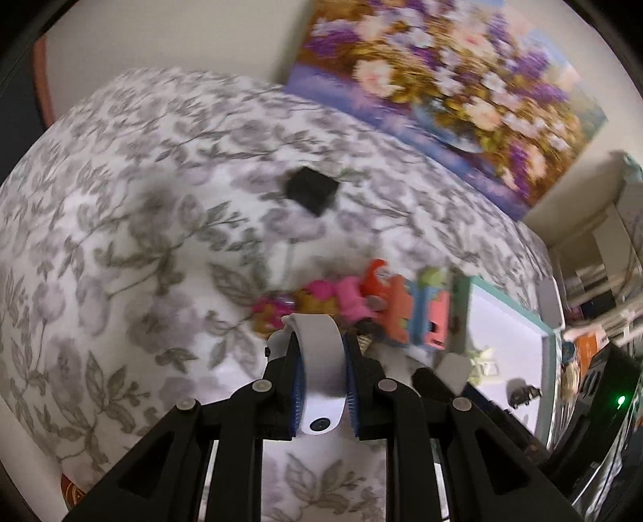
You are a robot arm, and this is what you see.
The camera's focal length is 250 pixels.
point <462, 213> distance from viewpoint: 0.37 meters
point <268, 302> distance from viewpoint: 0.21 meters
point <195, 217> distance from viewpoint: 0.23 meters
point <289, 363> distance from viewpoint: 0.09 meters
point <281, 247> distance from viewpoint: 0.25 meters
